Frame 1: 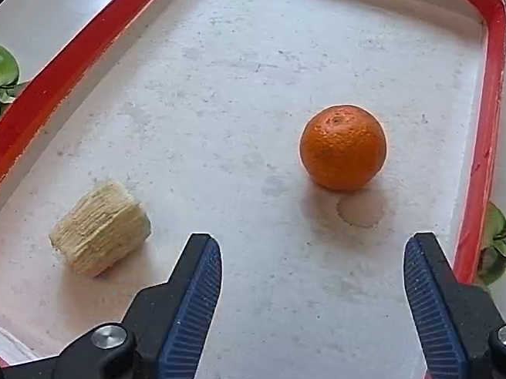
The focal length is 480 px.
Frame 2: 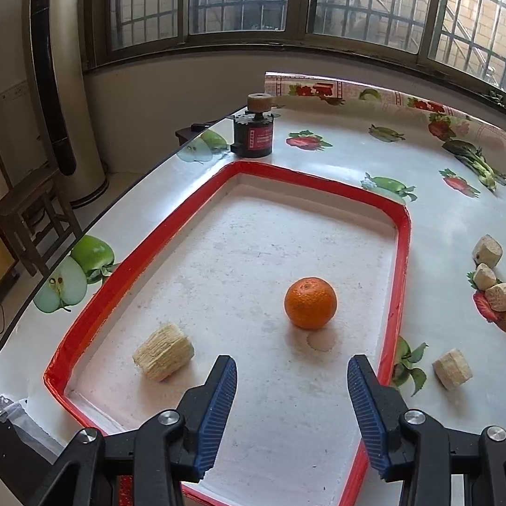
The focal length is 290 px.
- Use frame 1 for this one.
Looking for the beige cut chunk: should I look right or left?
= left
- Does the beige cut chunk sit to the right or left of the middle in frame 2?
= left
